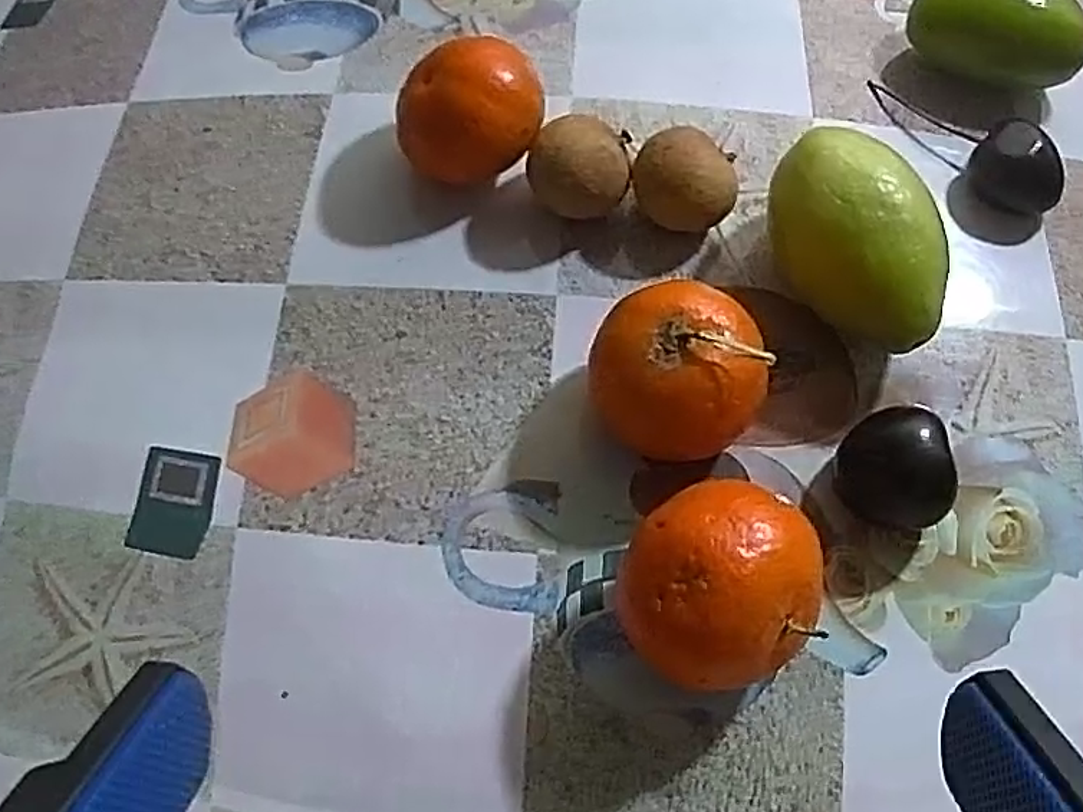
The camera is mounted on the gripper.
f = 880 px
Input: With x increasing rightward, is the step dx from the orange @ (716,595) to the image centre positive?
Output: no
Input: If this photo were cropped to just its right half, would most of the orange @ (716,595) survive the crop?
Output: yes
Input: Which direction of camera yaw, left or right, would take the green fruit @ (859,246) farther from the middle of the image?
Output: left
